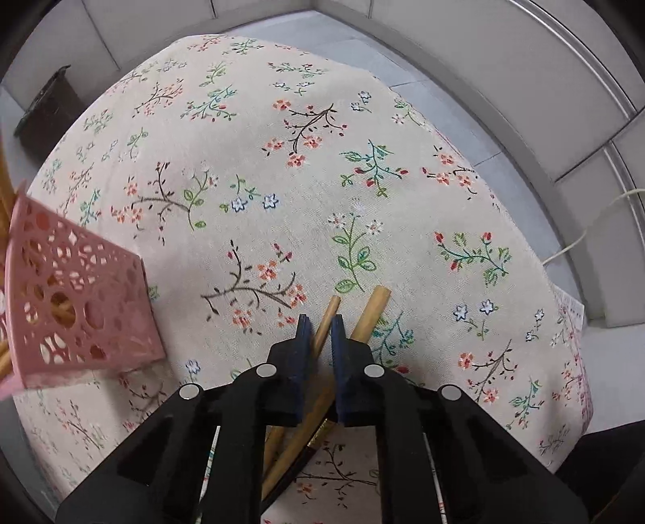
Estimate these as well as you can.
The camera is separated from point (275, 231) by 11.3 centimeters.
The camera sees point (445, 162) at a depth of 12.5 centimeters.
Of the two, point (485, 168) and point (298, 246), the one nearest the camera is point (298, 246).
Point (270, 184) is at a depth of 11.8 centimeters.
